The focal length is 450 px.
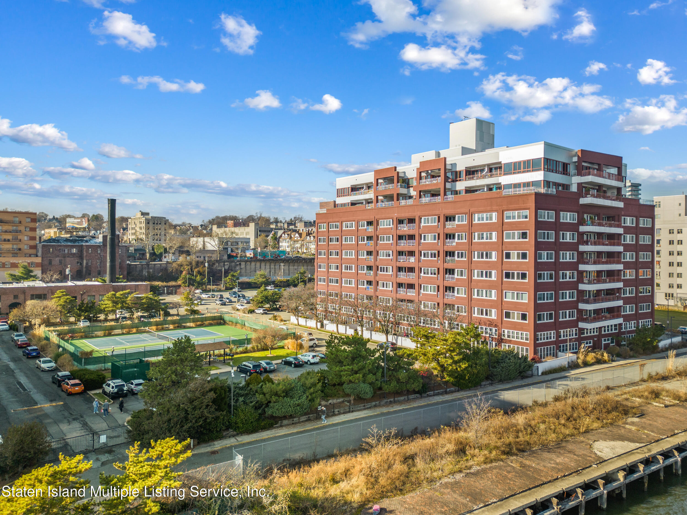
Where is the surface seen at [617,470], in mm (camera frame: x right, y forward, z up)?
(18284, 30250, -14201)

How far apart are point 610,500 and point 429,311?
3562 centimetres

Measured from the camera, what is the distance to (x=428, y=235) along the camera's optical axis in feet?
218

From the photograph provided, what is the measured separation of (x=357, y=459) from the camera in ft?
92.3

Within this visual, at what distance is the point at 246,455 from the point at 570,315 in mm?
45981

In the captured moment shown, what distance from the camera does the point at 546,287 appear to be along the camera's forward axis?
54.9 metres

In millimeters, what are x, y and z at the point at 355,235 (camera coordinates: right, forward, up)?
(2009, 78688, 3879)

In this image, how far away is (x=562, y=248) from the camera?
5659 cm

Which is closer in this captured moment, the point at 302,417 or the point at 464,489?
the point at 464,489

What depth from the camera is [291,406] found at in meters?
34.5

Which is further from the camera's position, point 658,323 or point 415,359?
point 658,323

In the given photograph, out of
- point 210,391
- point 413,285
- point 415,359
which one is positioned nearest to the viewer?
point 210,391

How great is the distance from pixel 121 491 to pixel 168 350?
16605 mm

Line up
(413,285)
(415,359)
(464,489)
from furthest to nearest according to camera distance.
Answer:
1. (413,285)
2. (415,359)
3. (464,489)

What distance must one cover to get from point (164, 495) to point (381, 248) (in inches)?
2243

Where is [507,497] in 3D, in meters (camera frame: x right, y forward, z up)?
(9.36, 25.80, -13.65)

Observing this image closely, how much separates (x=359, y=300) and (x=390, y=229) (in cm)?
1304

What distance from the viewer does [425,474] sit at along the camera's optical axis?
27500 mm

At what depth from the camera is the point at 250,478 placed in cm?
2336

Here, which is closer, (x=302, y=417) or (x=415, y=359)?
(x=302, y=417)

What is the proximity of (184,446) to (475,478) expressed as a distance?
1805 cm

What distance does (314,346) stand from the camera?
64.6 m

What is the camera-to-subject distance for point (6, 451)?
85.0 feet
